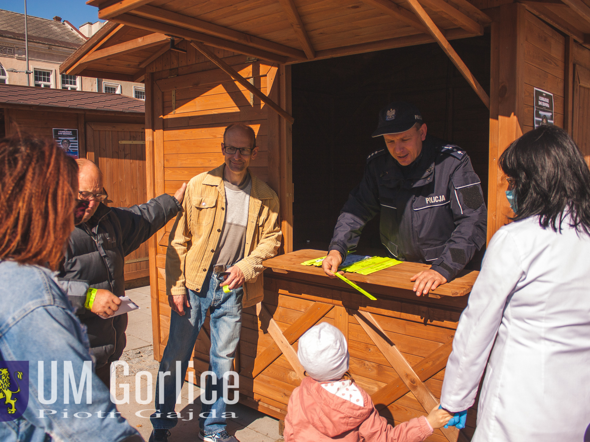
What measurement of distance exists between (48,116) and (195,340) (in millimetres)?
5853

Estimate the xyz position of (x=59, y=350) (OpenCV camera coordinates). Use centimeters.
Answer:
(-60, 33, 114)

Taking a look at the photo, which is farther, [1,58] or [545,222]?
[1,58]

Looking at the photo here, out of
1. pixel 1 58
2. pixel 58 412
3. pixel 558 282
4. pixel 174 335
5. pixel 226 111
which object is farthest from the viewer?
pixel 1 58

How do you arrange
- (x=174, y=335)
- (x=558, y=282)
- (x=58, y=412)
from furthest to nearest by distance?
1. (x=174, y=335)
2. (x=558, y=282)
3. (x=58, y=412)

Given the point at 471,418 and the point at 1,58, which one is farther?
the point at 1,58

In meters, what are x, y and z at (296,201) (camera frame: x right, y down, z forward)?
(0.03, -0.32, 7.56)

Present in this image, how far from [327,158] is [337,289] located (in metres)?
4.97

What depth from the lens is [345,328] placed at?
11.0ft

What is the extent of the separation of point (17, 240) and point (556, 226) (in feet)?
5.86

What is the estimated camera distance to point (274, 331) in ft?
12.4

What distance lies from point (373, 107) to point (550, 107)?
15.3 ft

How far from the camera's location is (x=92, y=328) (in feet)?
8.06

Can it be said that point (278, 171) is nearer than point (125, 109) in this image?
Yes

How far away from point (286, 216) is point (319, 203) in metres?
4.26

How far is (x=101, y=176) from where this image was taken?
2.43m

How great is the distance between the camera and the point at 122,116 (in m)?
8.18

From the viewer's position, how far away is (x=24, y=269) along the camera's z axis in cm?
118

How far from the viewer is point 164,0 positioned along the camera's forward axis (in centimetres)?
251

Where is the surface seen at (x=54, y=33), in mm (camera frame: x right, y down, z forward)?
(-16567, -12907, 30812)

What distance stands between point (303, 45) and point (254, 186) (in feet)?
3.60

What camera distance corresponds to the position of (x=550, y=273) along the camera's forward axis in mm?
1660

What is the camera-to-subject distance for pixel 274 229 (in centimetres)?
361
